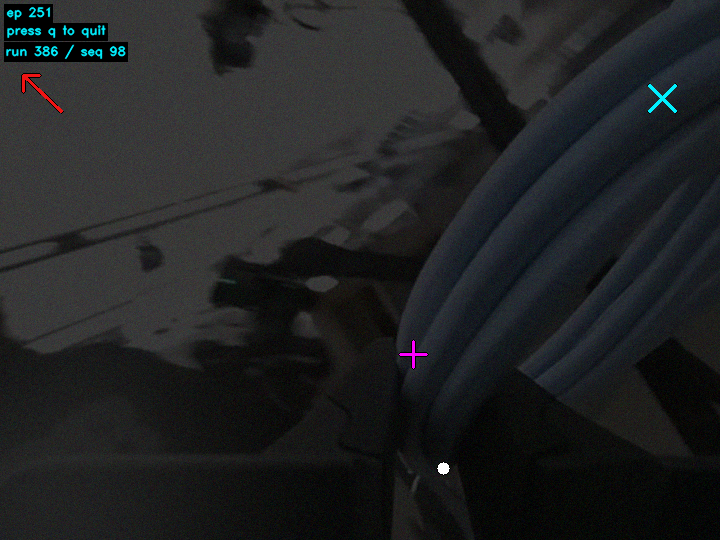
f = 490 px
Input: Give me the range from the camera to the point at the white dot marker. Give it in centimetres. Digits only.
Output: 8.8
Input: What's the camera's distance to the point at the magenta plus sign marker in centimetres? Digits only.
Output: 8.3
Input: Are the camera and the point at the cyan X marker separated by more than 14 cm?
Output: No.
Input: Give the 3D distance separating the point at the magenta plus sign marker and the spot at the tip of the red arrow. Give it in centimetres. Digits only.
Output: 269.2
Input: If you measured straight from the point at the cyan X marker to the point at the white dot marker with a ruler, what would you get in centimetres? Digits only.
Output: 7.0
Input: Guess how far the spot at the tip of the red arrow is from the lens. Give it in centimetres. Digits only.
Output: 214.8
